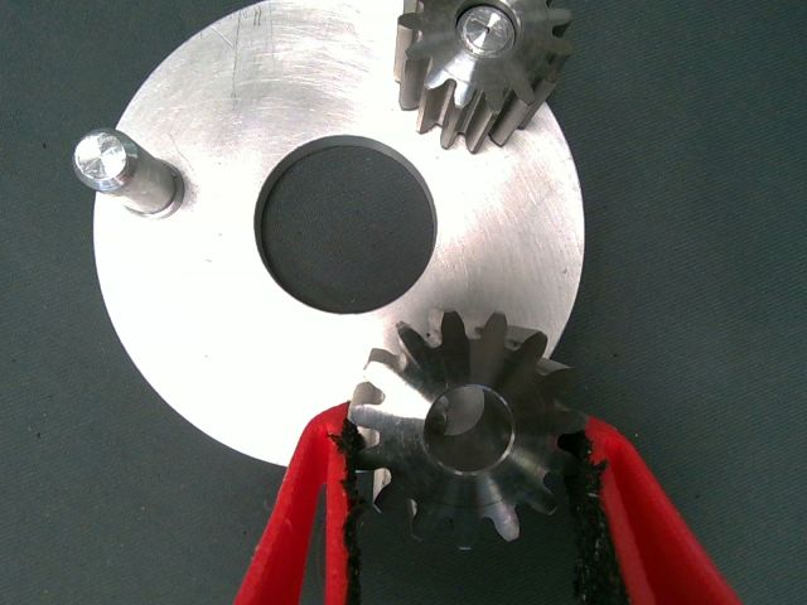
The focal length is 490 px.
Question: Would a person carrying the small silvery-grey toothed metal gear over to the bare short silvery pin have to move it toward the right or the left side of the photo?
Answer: left

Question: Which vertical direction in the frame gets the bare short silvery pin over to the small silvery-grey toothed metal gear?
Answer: down

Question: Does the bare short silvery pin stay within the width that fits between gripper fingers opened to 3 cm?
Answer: yes

